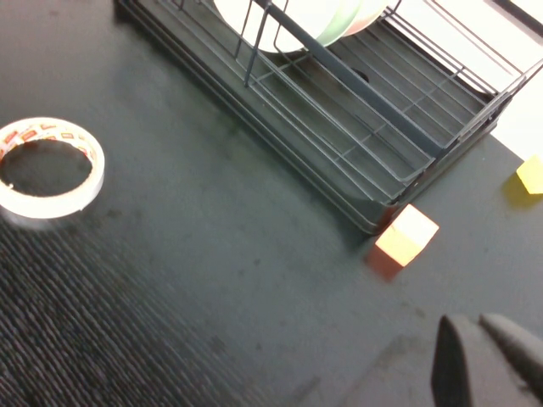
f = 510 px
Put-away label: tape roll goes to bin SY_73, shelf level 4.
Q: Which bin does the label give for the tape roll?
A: Bin SY_73
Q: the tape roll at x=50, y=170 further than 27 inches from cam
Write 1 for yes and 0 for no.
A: 0
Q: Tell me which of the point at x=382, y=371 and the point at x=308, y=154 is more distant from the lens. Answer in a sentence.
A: The point at x=308, y=154 sits farther back.
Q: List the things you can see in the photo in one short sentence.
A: I can see a black wire rack holding dishes, a roll of tape, an orange block, a yellow block and part of a gripper on a dark surface.
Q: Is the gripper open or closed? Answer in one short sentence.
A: It isn't clear, because only a blurry part of the gripper shows at the edge of the photo.
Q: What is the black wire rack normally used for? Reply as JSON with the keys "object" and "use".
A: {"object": "black wire rack", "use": "holding dishes while they dry"}
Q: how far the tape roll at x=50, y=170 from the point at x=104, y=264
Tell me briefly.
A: Around 4.0 inches.
